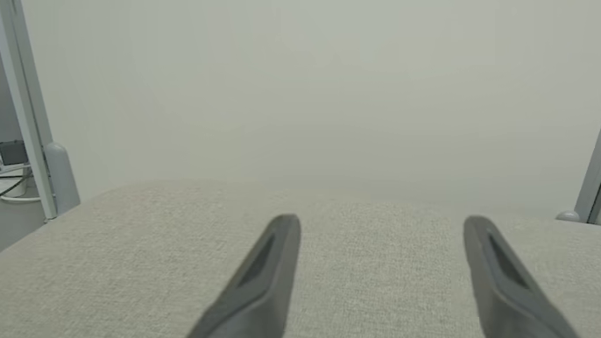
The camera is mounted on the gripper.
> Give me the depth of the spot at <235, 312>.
7.8 cm
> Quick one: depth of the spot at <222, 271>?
34.1 cm
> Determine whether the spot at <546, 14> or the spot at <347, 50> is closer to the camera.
the spot at <546, 14>
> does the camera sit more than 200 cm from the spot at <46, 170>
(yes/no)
no
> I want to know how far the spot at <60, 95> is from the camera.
92.3 cm
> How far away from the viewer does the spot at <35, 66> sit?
91.5 cm
